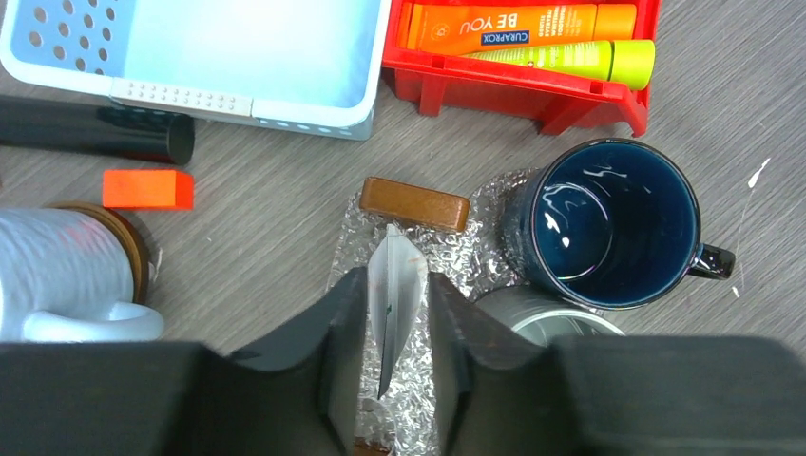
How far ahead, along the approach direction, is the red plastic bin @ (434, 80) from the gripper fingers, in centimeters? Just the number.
14.3
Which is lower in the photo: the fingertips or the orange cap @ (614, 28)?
the fingertips
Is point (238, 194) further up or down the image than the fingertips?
up
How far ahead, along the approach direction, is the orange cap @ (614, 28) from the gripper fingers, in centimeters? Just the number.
17.2
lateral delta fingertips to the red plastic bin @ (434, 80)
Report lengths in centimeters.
right 2.3
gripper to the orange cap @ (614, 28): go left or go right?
right
